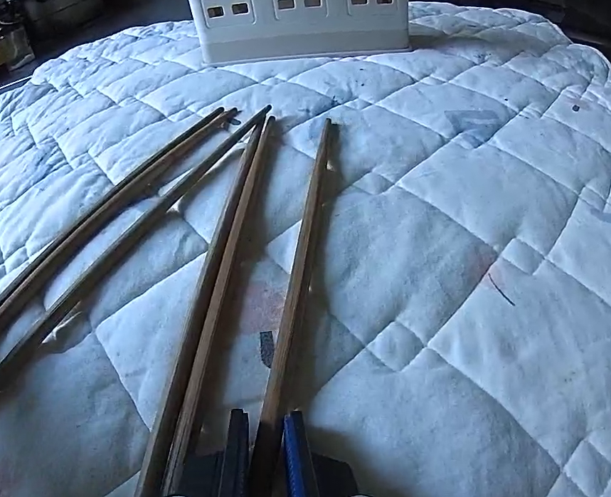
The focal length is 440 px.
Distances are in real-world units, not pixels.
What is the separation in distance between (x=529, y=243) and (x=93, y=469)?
19.3 centimetres

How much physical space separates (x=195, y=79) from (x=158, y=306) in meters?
0.253

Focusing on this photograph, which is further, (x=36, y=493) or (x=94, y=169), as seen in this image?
(x=94, y=169)

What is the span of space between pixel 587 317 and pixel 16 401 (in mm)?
224

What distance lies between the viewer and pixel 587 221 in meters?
0.185

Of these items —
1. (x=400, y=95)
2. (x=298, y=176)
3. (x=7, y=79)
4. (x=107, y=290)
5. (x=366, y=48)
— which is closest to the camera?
(x=107, y=290)

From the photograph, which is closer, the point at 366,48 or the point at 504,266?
the point at 504,266

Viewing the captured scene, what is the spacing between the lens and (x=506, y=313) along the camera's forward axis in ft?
0.491

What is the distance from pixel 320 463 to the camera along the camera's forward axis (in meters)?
0.093

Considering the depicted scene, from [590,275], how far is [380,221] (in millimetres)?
98

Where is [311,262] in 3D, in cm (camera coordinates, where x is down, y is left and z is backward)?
(0.5, -0.2, -17.3)

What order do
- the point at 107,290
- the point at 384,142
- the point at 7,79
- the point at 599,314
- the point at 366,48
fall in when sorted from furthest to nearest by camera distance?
1. the point at 7,79
2. the point at 366,48
3. the point at 384,142
4. the point at 107,290
5. the point at 599,314

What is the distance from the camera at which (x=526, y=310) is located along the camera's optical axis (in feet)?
0.492

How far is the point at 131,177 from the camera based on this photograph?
0.748ft

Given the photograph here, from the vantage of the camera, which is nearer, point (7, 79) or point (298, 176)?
point (298, 176)

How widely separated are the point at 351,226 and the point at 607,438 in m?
0.132

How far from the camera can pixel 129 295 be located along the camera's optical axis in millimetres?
170

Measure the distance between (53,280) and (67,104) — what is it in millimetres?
273

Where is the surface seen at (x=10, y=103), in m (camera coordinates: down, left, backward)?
(-0.185, 0.334, -0.408)

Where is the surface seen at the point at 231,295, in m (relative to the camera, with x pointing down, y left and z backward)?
(0.018, 0.028, -0.165)

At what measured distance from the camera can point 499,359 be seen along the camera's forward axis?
0.446ft

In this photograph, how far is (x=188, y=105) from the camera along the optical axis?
1.015 feet

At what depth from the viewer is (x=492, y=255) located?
173mm
